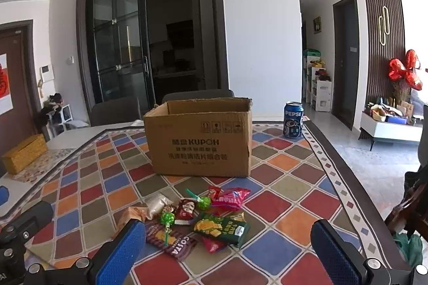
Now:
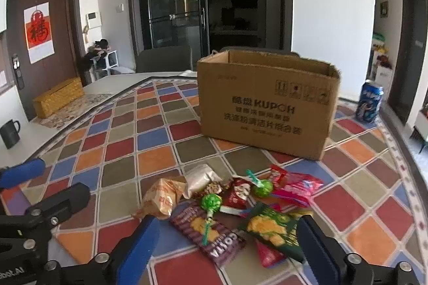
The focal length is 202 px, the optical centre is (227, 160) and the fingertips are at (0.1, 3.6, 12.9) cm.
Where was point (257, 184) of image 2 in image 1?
[197, 199]
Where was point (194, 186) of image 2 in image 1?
[154, 210]
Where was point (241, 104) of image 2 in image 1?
[179, 145]
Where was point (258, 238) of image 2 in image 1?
[203, 234]
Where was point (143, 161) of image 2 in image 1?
[112, 200]
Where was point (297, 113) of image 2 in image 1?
[221, 143]
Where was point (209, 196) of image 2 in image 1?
[165, 213]
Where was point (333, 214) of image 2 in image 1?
[262, 212]
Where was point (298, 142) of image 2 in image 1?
[227, 165]
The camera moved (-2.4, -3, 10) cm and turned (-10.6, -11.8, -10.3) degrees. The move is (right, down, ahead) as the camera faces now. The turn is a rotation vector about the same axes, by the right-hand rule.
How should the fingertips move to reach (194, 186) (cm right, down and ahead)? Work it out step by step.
Match in image 1: (154, 210)
Lens distortion: too large to triangulate
Estimated depth ≈ 26.9 cm
Right of the camera ≈ -4.5 cm
Down from the camera ≈ 3.6 cm
Offset = (right, down, depth) - fingertips = (-4.5, 3.6, 26.9) - (0.1, 3.6, 12.9) = (-4.6, 0.0, 14.0) cm
If I closed now, would that point be between the fingertips? no
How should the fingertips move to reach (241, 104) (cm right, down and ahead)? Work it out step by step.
Match in image 1: (179, 145)
Lens distortion: too large to triangulate
Estimated depth ≈ 31.5 cm
Right of the camera ≈ 2.2 cm
Down from the camera ≈ -8.9 cm
Offset = (right, down, depth) - fingertips = (2.2, -8.9, 31.5) - (0.1, 3.6, 12.9) = (2.1, -12.5, 18.6) cm
If I closed now, would that point be between the fingertips? no
